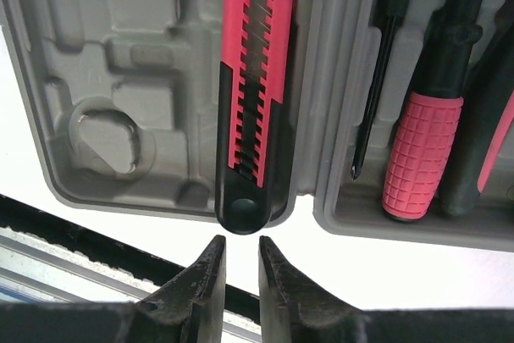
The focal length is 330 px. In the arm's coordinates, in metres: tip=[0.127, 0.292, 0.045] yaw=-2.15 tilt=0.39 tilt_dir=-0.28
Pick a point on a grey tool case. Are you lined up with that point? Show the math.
Grey tool case: at (118, 75)
Spot straight below the gripper: (249, 199)
Gap right in the image ≈ -0.059 m
Gap up in the image ≈ 0.064 m
Image right, in the arm's axes = (cos(yaw), sin(yaw)) = (cos(-2.15), sin(-2.15)) = (-0.547, -0.837)
Image up, in the arm's axes = (-sin(yaw), cos(yaw)) = (0.837, -0.547)
Move = gap right × image right + gap up × image up = -0.059 × (-0.547, -0.837) + 0.064 × (0.837, -0.547) = (0.086, 0.014) m
Target = tip + move = (0.127, 0.292) + (0.086, 0.014) = (0.213, 0.306) m
Distance to move = √(0.086² + 0.014²) = 0.087 m
Lined up (within 0.02 m)? 0.087 ≥ 0.02, so no
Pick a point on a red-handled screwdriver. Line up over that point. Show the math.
Red-handled screwdriver: at (424, 137)
Spot straight below the gripper: (249, 199)
Gap right in the image ≈ 0.071 m
Gap up in the image ≈ 0.048 m
Image right, in the arm's axes = (cos(yaw), sin(yaw)) = (cos(-2.15), sin(-2.15)) = (-0.547, -0.837)
Image up, in the arm's axes = (-sin(yaw), cos(yaw)) = (0.837, -0.547)
Move = gap right × image right + gap up × image up = 0.071 × (-0.547, -0.837) + 0.048 × (0.837, -0.547) = (0.001, -0.086) m
Target = tip + move = (0.127, 0.292) + (0.001, -0.086) = (0.128, 0.206) m
Distance to move = √(0.001² + (-0.086)²) = 0.086 m
Lined up to begin with (within 0.02 m)? 0.086 ≥ 0.02, so no
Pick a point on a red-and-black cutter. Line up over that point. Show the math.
Red-and-black cutter: at (255, 24)
Spot straight below the gripper: (249, 199)
Gap right in the image ≈ 0.004 m
Gap up in the image ≈ 0.086 m
Image right, in the arm's axes = (cos(yaw), sin(yaw)) = (cos(-2.15), sin(-2.15)) = (-0.547, -0.837)
Image up, in the arm's axes = (-sin(yaw), cos(yaw)) = (0.837, -0.547)
Move = gap right × image right + gap up × image up = 0.004 × (-0.547, -0.837) + 0.086 × (0.837, -0.547) = (0.070, -0.050) m
Target = tip + move = (0.127, 0.292) + (0.070, -0.050) = (0.197, 0.242) m
Distance to move = √(0.070² + (-0.050)²) = 0.086 m
Lined up to begin with (within 0.02 m)? 0.086 ≥ 0.02, so no
